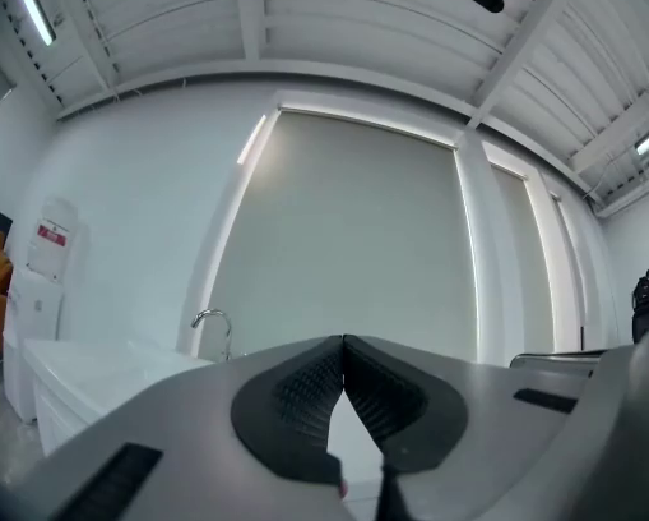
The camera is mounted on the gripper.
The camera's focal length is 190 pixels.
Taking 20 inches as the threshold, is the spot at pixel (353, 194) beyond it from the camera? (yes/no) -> yes
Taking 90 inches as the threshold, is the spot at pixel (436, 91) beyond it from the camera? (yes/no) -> no
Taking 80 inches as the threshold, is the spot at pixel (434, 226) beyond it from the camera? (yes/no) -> no
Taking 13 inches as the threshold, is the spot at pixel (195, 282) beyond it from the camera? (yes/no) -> yes
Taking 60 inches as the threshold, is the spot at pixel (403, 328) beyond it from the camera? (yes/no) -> no
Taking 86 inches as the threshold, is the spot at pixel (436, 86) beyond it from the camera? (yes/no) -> no
